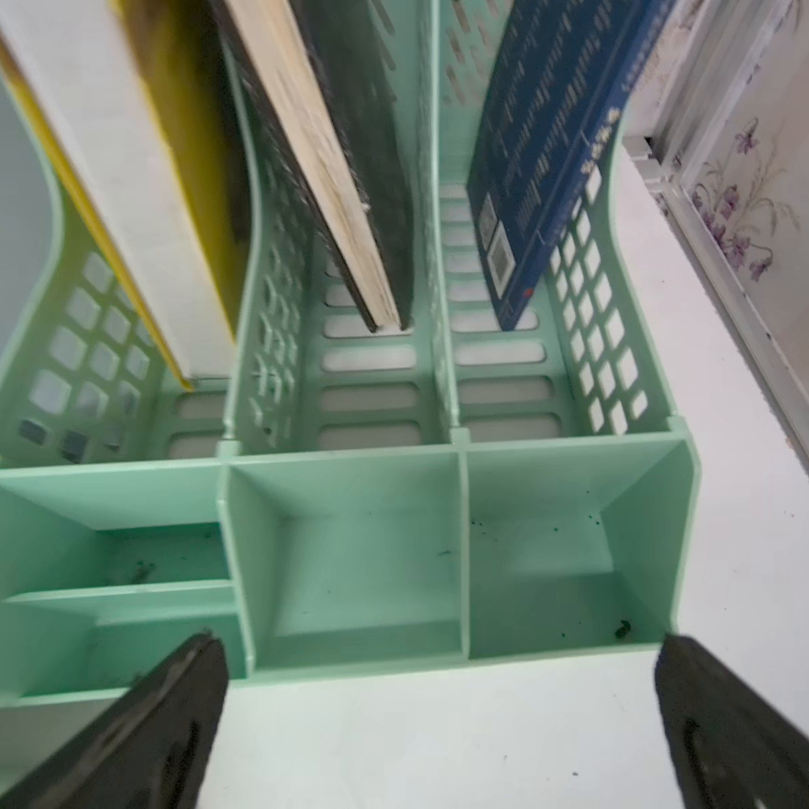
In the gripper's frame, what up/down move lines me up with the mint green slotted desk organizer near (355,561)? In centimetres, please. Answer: 5.8 down
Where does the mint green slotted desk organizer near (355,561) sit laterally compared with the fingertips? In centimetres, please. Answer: 3.2 left
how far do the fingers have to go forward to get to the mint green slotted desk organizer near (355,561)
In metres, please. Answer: 0.086
